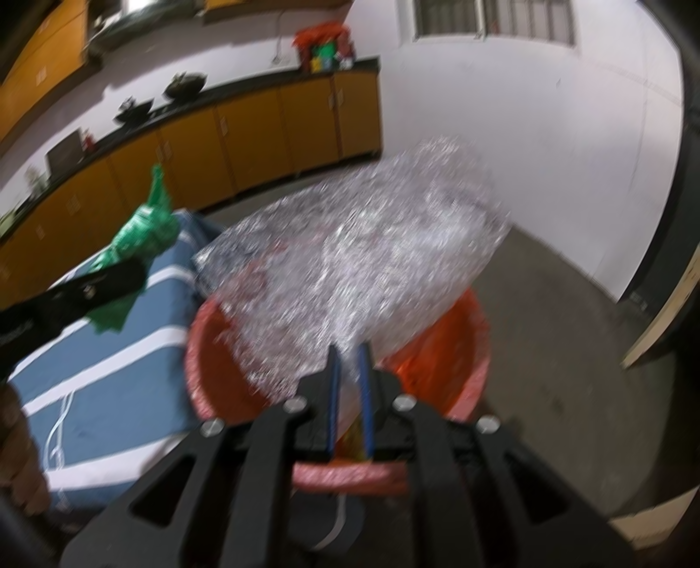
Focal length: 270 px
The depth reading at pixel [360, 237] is 0.138 meters.
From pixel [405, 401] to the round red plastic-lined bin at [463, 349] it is 0.177 meters.
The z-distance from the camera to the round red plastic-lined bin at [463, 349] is 0.227 meters.
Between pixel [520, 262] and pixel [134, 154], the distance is 2.133 meters.
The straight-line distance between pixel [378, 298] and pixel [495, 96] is 1.395 meters.
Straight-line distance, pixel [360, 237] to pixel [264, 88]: 1.718 meters.
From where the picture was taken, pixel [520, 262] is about 0.989 meters away.
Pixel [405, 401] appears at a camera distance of 0.076 meters.
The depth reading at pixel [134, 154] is 1.083 meters.
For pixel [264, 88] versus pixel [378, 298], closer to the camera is pixel [378, 298].
